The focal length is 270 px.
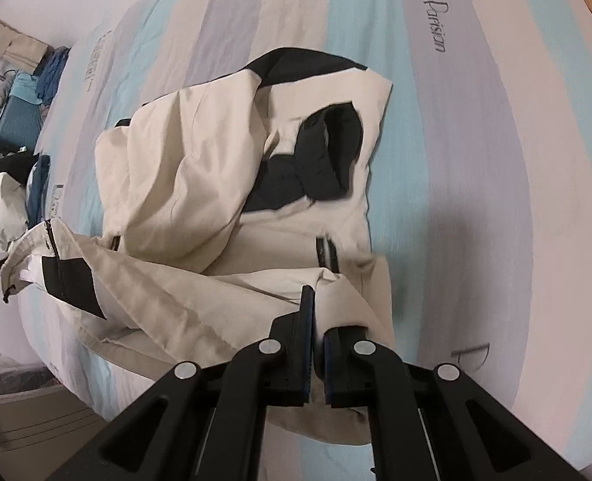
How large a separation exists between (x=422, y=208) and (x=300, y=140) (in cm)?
15.7

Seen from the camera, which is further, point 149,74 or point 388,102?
point 149,74

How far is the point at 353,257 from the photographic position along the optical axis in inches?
11.01

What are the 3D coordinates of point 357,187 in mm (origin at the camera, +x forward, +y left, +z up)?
(287, -68, 58)

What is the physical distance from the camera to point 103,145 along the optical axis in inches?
15.09

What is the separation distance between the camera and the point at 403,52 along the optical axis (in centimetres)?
31.1

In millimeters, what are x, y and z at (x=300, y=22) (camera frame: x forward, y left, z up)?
(364, 3, 390)

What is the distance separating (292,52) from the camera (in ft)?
1.023

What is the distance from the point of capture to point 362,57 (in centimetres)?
32.8

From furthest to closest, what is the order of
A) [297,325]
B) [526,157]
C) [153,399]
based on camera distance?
[526,157] > [297,325] > [153,399]

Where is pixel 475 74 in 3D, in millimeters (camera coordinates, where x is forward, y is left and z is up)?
(273, -261, 247)

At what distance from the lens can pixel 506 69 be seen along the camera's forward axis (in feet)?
0.842

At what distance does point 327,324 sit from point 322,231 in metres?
0.212

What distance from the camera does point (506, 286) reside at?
0.243 meters

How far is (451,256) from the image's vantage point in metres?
0.267

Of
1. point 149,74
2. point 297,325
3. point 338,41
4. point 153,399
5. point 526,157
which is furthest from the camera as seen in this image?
point 149,74

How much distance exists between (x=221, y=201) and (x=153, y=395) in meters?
0.283

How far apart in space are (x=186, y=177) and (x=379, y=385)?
319 millimetres

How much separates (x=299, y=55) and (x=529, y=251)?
0.403 meters

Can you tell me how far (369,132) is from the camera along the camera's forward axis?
0.287m

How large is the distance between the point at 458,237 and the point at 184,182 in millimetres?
334

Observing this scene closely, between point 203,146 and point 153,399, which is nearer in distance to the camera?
point 153,399

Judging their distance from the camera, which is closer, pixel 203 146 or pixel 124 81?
pixel 203 146
